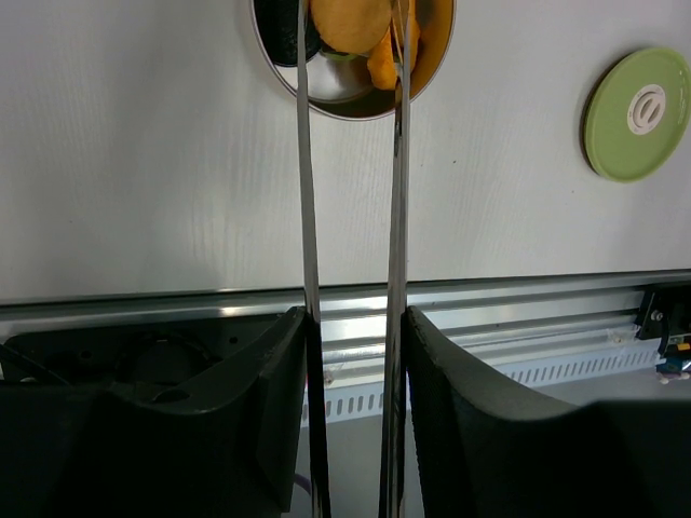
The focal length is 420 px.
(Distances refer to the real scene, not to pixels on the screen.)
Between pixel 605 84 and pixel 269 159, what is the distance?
286mm

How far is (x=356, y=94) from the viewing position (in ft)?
0.963

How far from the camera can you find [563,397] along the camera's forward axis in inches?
19.96

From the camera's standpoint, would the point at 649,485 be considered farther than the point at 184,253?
No

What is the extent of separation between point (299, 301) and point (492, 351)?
0.219 metres

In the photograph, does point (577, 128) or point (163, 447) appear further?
point (577, 128)

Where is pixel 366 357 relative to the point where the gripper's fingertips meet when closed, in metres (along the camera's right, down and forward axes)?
(0.013, 0.071, 0.238)

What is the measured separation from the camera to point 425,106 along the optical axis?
0.319m

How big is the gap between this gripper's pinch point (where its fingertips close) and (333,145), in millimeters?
190

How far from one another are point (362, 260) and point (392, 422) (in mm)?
224

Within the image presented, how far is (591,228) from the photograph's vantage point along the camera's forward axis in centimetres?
42.1

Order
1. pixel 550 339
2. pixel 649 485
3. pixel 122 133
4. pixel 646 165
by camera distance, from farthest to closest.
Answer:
pixel 550 339 → pixel 646 165 → pixel 122 133 → pixel 649 485

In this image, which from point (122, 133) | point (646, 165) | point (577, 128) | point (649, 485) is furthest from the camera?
point (646, 165)

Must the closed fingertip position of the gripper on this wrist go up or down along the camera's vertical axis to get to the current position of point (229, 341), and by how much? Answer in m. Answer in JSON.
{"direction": "down", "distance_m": 0.045}

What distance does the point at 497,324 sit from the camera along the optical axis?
427mm

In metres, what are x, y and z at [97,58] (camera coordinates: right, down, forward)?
(-0.149, -0.118, 0.245)

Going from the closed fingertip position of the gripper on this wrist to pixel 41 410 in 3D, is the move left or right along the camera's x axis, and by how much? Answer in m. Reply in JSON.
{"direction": "left", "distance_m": 0.026}

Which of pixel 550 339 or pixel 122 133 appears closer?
pixel 122 133

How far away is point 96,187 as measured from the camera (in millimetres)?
269

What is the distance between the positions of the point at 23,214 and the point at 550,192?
41.1cm

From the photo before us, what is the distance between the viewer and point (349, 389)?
392mm

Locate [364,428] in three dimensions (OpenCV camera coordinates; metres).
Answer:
(0.013, 0.169, 0.420)

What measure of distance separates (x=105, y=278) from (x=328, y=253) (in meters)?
0.162

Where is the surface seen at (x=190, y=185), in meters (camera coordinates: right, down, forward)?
(-0.109, -0.051, 0.287)

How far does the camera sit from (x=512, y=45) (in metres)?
0.323

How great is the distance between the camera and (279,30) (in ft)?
0.817
